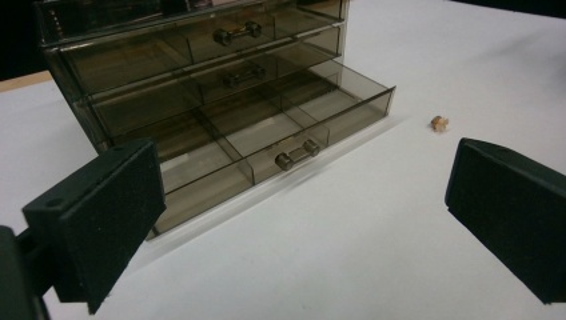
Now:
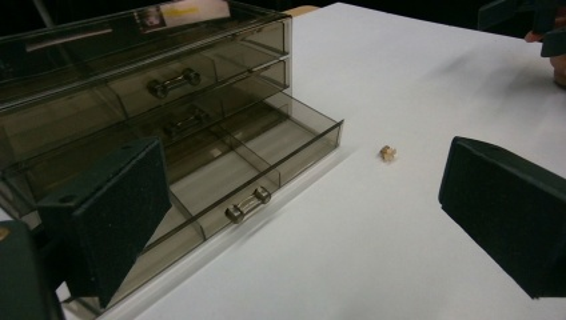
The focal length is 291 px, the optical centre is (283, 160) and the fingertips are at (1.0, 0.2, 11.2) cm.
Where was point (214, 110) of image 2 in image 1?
[269, 67]
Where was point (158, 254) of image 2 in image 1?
[209, 190]
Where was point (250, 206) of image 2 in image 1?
[299, 155]
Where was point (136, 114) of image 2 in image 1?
[201, 59]
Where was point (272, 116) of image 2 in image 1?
[322, 85]
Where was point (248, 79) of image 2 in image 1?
[304, 41]
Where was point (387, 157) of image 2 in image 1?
[438, 127]
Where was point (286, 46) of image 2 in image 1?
[342, 12]
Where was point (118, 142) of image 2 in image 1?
[180, 88]
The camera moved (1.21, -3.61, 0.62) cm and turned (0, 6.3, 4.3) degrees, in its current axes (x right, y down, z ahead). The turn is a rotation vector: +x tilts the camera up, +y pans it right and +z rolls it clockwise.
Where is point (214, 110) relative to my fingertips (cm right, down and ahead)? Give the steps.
Match in image 1: (269, 67)
Lens distortion: small
Without the rotation = (269, 67) rotated by (0, -6.3, -4.3) degrees = (230, 68)
Parallax in y = 68 − 110 = -42 px
Pixels from centre = 68 − 160 = -92 px
Depth = (focal length × move down − pixels from centre × move ahead) ÷ parallax = (291 × (-3.61) − (-92) × 0.62) ÷ (-42) = (-1050.51 − (-57.04)) ÷ (-42) = -993.47 ÷ (-42) = 23.7 cm
Right of the camera = (x − centre x) × depth ÷ focal length = (214 − 283) × 23.7 ÷ 291 = -5.6 cm
Down from the camera = (y − centre y) × depth ÷ focal length = (110 − 160) × 23.7 ÷ 291 = -4.1 cm
Offset = (right, down, depth) − fingertips = (-5.6, -4.1, 23.7) − (1.0, 0.2, 11.2) = (-6.6, -4.3, 12.5) cm
Between the fingers? no
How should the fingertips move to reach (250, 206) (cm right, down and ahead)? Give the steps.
Match in image 1: (299, 155)
Lens distortion: small
Without the rotation = (299, 155) rotated by (0, -6.3, -4.3) degrees = (267, 155)
Parallax in y = 155 − 206 = -51 px
Pixels from centre = 155 − 160 = -5 px
Depth = (focal length × move down − pixels from centre × move ahead) ÷ parallax = (291 × (-3.61) − (-5) × 0.62) ÷ (-51) = (-1050.51 − (-3.1)) ÷ (-51) = -1047.41 ÷ (-51) = 20.5 cm
Right of the camera = (x − centre x) × depth ÷ focal length = (250 − 283) × 20.5 ÷ 291 = -2.3 cm
Down from the camera = (y − centre y) × depth ÷ focal length = (206 − 160) × 20.5 ÷ 291 = 3.2 cm
Offset = (right, down, depth) − fingertips = (-2.3, 3.2, 20.5) − (1.0, 0.2, 11.2) = (-3.3, 3.0, 9.3) cm
Between the fingers? no
